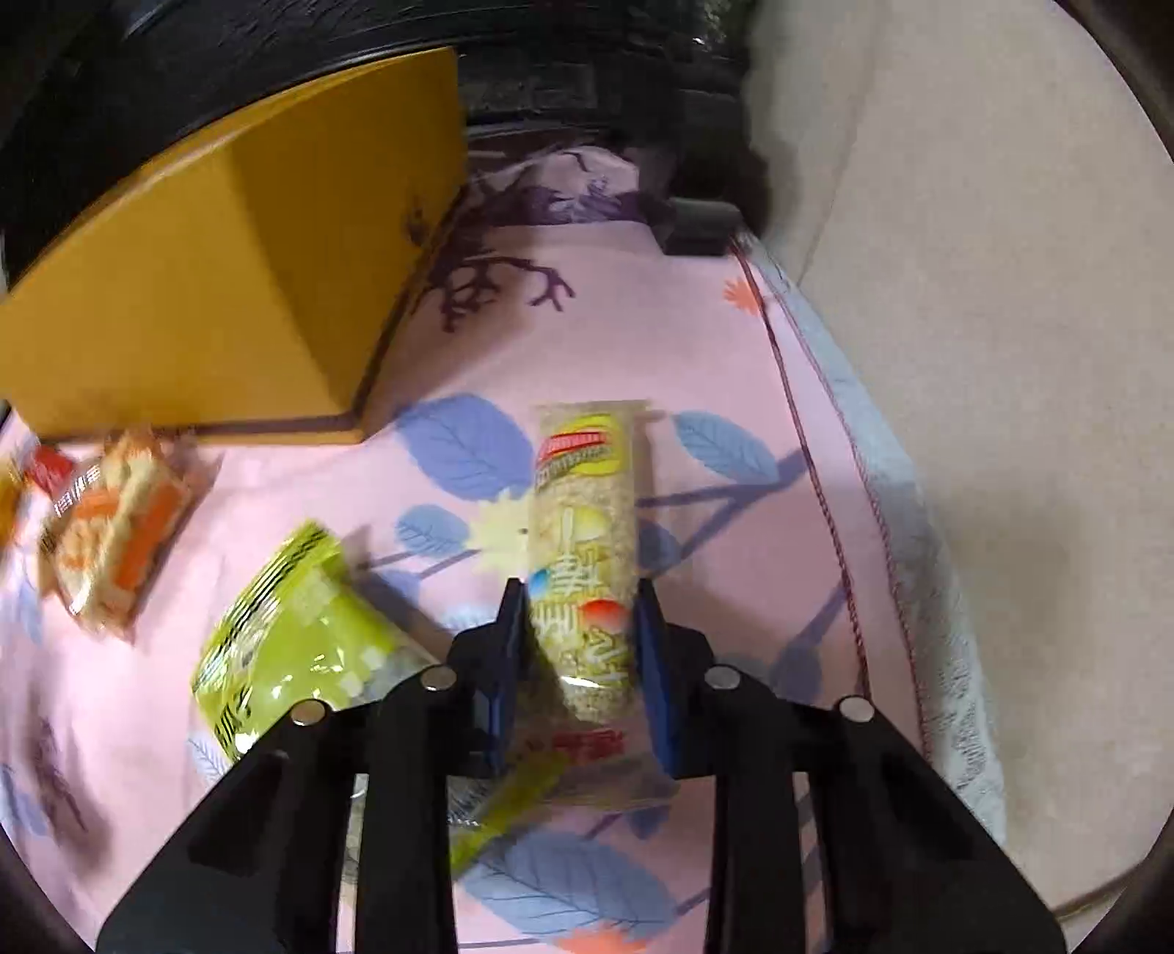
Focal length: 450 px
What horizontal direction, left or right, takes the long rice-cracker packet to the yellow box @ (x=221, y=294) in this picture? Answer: left
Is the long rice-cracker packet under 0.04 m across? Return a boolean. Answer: true
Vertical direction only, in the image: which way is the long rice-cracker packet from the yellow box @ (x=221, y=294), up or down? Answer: down
